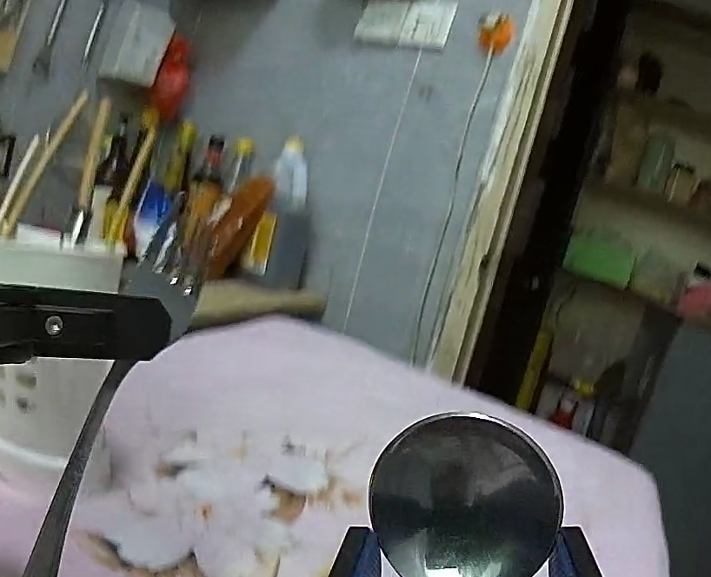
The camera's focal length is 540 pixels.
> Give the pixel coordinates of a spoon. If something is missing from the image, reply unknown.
(464, 509)
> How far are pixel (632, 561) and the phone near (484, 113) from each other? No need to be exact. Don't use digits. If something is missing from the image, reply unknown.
unknown
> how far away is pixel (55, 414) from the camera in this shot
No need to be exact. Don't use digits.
Twenty-four centimetres
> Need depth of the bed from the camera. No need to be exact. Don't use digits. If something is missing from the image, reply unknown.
unknown
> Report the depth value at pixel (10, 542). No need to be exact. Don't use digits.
Nineteen centimetres
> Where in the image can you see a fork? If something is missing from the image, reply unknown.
(59, 509)
